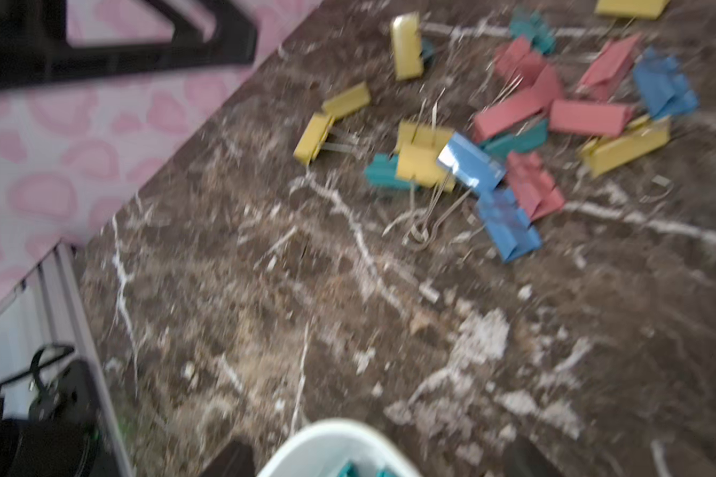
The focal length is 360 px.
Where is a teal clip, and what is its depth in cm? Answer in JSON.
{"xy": [520, 143], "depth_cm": 29.2}
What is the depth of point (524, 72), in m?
0.28
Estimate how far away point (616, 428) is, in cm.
20.1
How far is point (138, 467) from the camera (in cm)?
30.6
